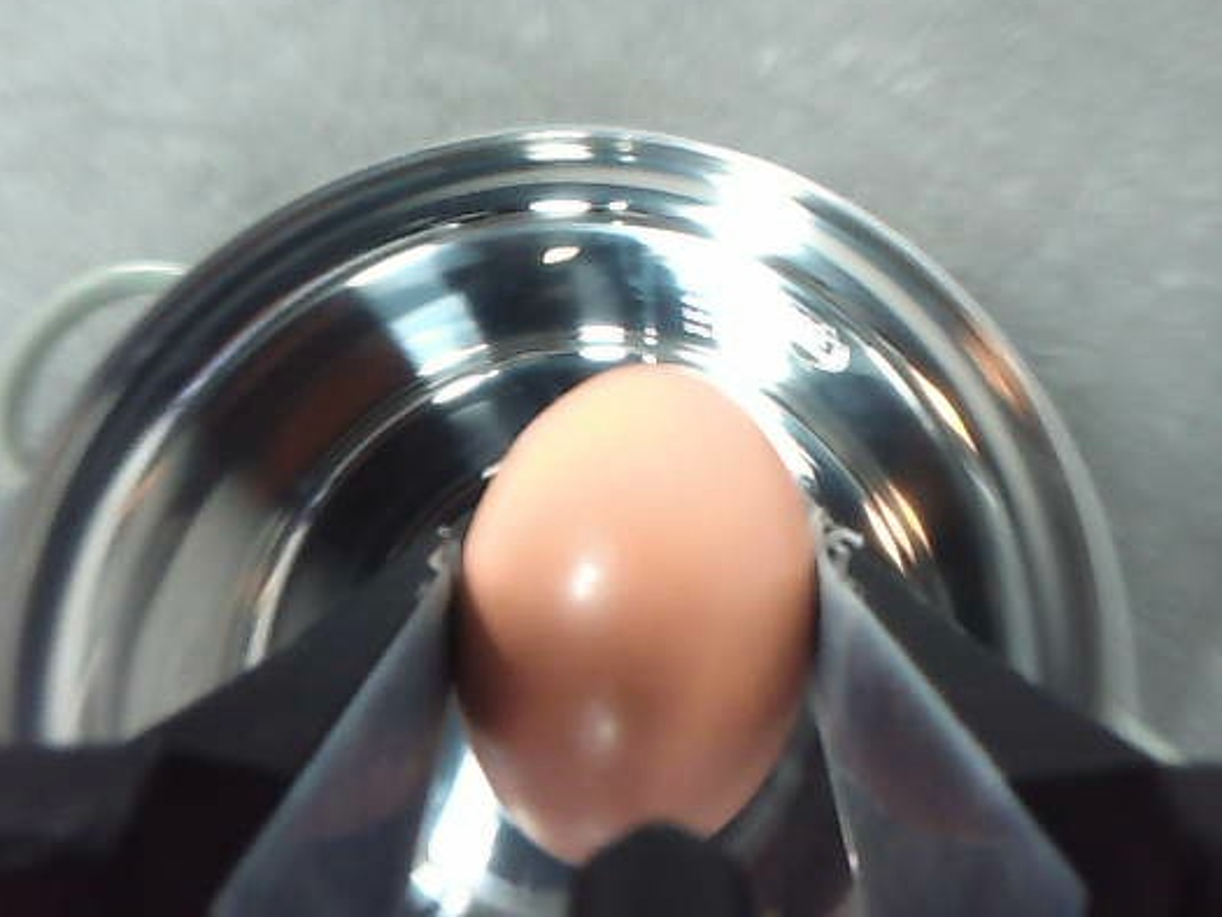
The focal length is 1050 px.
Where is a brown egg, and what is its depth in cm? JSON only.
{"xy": [636, 603], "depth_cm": 10.7}
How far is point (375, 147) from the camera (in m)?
0.43
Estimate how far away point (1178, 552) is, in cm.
33.7
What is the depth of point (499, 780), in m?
0.12
